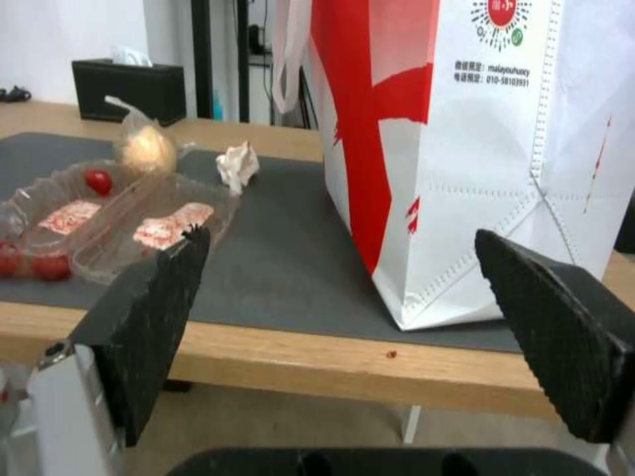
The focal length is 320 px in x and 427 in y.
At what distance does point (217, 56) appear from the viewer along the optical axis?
1.263m

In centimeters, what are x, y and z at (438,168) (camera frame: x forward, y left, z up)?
(25.1, -9.3, 3.9)

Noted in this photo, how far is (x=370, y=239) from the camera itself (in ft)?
0.993

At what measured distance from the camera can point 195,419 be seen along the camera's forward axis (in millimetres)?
1087

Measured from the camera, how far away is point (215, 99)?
1.090 metres

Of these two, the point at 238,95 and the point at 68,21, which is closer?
the point at 68,21

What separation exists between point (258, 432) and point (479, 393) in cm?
95.7

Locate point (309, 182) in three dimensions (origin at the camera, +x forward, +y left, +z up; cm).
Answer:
(55.1, 1.7, 6.8)

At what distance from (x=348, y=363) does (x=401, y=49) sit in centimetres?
18.6

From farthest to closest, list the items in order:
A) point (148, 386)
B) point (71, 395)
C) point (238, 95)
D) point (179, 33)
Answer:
point (238, 95) > point (179, 33) > point (148, 386) > point (71, 395)

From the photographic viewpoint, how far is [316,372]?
0.258 metres

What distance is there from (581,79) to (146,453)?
1.209m

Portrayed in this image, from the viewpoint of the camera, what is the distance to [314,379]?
0.259m

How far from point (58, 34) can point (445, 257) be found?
1019 millimetres

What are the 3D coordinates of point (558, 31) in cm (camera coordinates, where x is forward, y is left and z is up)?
(23.2, -17.4, 11.1)

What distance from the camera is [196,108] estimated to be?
3.277 ft

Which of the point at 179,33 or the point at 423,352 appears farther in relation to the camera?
the point at 179,33

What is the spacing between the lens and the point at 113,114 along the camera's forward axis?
2.433 ft

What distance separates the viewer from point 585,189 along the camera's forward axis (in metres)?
0.274

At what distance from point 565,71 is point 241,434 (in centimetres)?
110.0

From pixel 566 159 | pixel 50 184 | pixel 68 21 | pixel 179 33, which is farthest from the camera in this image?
pixel 179 33

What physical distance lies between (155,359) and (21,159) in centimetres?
62.5

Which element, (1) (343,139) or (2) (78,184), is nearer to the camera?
(1) (343,139)
